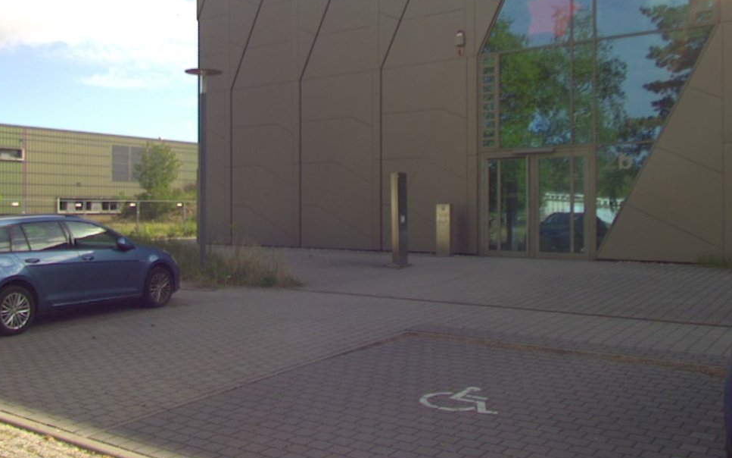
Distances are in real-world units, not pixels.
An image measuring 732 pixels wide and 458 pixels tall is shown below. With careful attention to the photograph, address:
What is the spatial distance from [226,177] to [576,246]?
10821mm

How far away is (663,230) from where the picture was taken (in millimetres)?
17493

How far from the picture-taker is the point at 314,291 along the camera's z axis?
43.7ft

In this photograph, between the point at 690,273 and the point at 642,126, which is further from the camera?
the point at 642,126

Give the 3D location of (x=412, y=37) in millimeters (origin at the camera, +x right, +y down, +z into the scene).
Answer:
(1178, -4929, 20341)

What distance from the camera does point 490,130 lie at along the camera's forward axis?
19397 millimetres

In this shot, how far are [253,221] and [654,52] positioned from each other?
2464cm

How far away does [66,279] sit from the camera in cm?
961

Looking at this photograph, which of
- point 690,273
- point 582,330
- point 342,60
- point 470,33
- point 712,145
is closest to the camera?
point 582,330

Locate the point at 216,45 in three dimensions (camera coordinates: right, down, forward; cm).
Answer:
(-487, -584, 2409)

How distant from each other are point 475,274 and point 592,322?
5.79 meters

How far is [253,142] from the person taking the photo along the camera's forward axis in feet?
76.5

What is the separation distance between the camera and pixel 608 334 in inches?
362

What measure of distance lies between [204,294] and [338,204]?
9.30 m

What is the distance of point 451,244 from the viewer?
19.3m

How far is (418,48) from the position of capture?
20446mm

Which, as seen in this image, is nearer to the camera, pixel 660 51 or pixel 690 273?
pixel 690 273

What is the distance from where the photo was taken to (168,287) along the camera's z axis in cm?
1140

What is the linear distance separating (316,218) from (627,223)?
326 inches

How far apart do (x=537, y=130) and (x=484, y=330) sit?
3904cm

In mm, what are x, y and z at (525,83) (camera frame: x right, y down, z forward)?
(8571, -7792, 43250)

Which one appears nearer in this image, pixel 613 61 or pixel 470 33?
pixel 470 33

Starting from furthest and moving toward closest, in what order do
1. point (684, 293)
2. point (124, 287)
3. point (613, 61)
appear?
point (613, 61) > point (684, 293) > point (124, 287)
